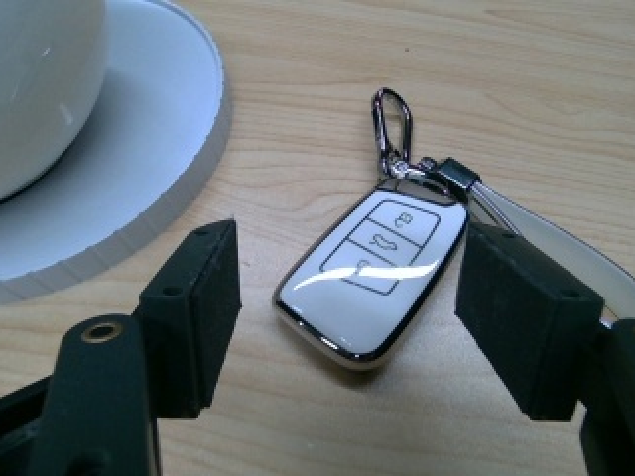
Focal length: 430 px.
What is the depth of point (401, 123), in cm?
18.5
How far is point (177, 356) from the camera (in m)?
0.070
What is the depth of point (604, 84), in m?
0.192
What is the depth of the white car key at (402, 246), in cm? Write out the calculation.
Actual span ≈ 3.6 cm
Edge pixels: (343, 216), (444, 267)
Span in pixels = √((444 − 343)² + (267 − 216)²) = 113 px
Depth = focal length × actual span ÷ span in pixels = 430 × 3.6 ÷ 113 = 13.7 cm
